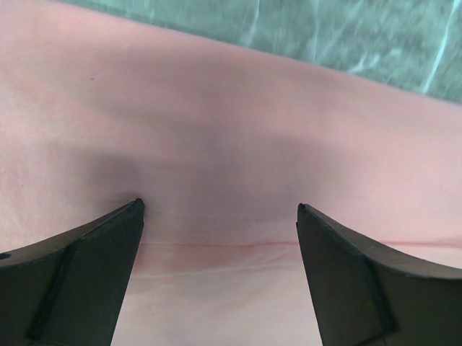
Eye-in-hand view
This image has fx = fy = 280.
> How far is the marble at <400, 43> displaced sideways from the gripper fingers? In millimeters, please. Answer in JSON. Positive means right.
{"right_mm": 104}
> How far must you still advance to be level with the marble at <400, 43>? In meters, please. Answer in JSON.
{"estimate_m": 0.082}
